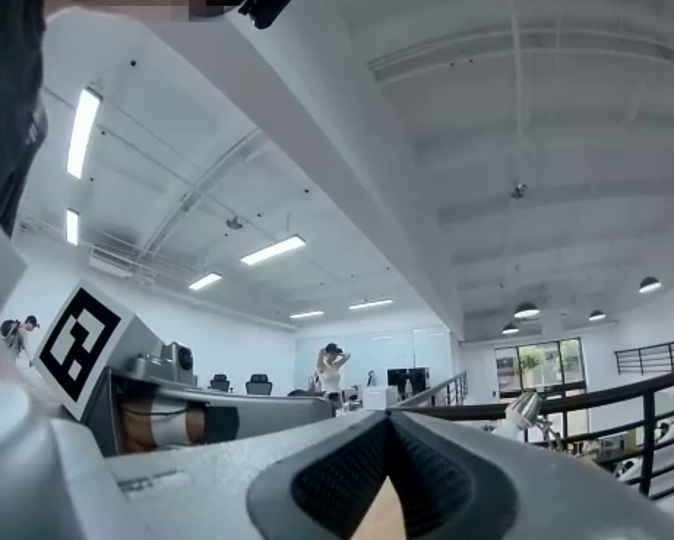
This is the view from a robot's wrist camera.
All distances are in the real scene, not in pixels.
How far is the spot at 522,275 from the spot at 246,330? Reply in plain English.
Around 26.2 ft.
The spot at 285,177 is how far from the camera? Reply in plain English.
9.9 ft, roughly.
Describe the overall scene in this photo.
This is a wide-angle view of a bright, white-walled room with a high ceiling, long light fixtures and hanging dome lamps. Dark gripper jaws are at the bottom, with a black-and-white marker cube to the left and a dark railing to the right. A person with raised arms stands in the background near some office chairs and monitors.
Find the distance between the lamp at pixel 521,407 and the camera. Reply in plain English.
Close to 0.8 ft.
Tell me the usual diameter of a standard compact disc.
A standard compact disc is 12 centimetres in diameter.
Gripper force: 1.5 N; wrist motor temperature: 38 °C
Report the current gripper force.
1.5 N
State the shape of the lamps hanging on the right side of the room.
They are dome-shaped.
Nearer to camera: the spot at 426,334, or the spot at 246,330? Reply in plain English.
The spot at 426,334 is closer.
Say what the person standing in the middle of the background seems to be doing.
They are standing with both arms raised and their hands up by their head.
